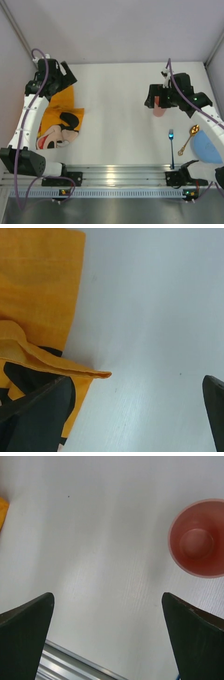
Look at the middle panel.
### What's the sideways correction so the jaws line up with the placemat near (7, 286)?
0.183 metres to the left

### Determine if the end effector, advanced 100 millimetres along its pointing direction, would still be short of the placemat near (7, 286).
yes

